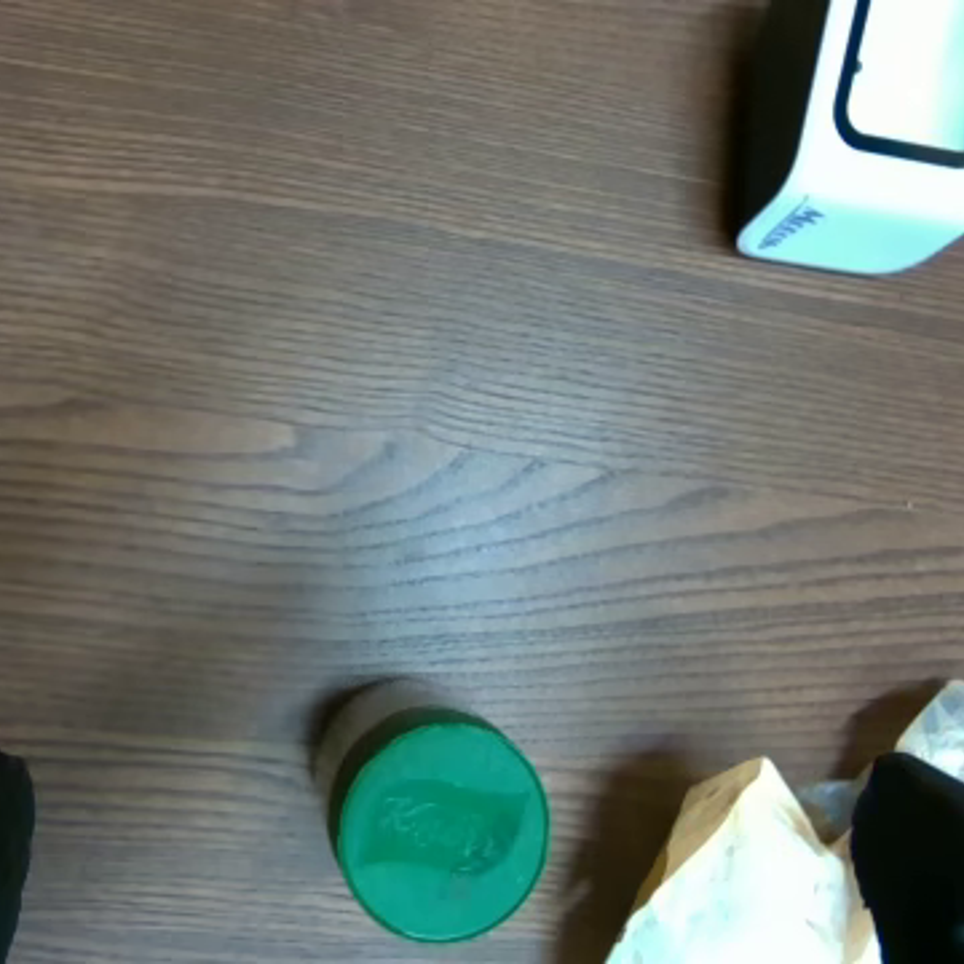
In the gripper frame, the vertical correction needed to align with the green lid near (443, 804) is 0.127m down.
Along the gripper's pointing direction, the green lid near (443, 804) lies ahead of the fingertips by 0.120m.
